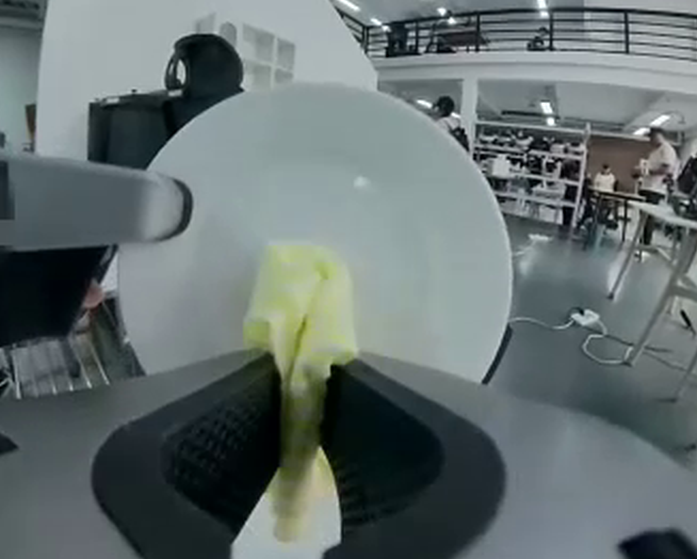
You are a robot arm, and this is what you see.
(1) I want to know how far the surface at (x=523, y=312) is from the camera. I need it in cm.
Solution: 192.3 centimetres
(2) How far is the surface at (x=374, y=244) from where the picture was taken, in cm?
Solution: 12.1 centimetres
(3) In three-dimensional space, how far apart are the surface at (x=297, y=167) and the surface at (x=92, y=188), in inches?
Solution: 2.8 inches
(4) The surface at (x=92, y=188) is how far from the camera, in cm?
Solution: 8.1 centimetres
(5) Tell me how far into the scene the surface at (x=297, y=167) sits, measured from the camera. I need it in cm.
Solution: 11.3 centimetres
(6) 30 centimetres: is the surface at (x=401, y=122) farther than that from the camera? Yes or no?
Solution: no
